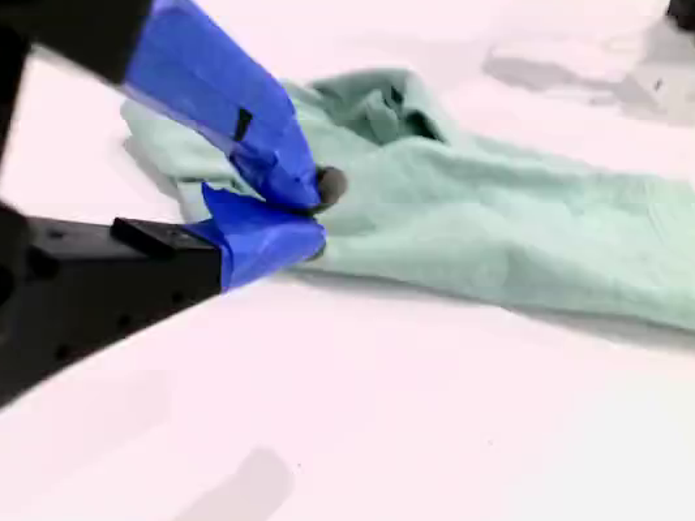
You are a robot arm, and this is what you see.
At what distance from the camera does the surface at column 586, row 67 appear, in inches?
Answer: About 14 in.
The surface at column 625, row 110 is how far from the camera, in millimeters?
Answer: Around 310 mm.
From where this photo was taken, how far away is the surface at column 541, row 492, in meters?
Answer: Maybe 0.15 m.
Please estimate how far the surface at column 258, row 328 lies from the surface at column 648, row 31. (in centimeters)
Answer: Estimated: 39 cm.
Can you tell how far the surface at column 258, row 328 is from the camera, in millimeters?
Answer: About 202 mm.
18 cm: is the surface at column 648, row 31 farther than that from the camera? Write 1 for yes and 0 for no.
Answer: 1
